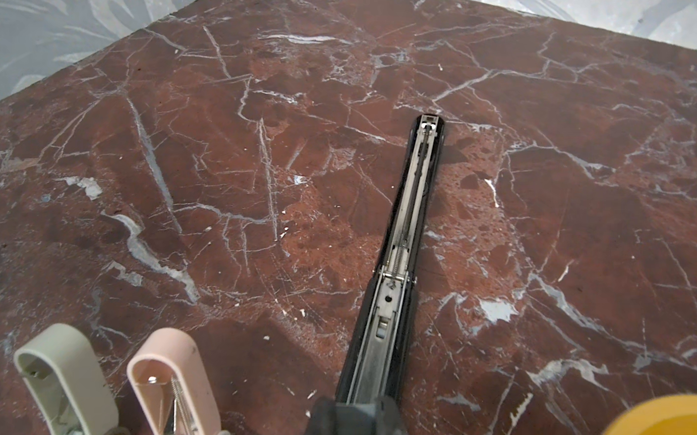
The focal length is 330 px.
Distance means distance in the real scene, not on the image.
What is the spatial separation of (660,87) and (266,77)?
1.285 ft

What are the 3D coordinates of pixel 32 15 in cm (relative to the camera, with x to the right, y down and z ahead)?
(-39.9, -24.0, 42.5)

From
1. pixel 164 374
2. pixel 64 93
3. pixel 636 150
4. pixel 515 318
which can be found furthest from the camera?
pixel 64 93

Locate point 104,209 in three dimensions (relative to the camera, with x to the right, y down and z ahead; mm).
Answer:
(-200, -6, 274)

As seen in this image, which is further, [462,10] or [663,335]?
[462,10]

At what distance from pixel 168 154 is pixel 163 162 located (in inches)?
0.42

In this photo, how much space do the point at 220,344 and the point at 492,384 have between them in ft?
0.521

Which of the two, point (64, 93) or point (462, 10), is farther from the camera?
point (462, 10)

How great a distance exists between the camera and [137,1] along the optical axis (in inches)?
19.96

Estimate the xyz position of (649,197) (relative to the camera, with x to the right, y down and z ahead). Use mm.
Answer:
(221, -14, 243)

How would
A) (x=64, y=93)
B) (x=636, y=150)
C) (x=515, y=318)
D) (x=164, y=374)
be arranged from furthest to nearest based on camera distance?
1. (x=64, y=93)
2. (x=636, y=150)
3. (x=515, y=318)
4. (x=164, y=374)

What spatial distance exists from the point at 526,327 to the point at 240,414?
169mm

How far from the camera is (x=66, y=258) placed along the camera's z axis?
0.249 metres

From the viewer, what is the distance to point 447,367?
18.6 cm

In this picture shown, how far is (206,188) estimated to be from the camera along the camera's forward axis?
0.280 metres

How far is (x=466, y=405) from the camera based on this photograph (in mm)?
174

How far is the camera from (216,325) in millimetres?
210

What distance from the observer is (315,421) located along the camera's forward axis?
0.081 m

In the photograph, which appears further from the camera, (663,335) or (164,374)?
(663,335)

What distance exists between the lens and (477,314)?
0.202 meters

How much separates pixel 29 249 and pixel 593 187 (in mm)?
434

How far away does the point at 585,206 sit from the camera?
242 millimetres

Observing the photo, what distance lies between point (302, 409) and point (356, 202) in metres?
0.139
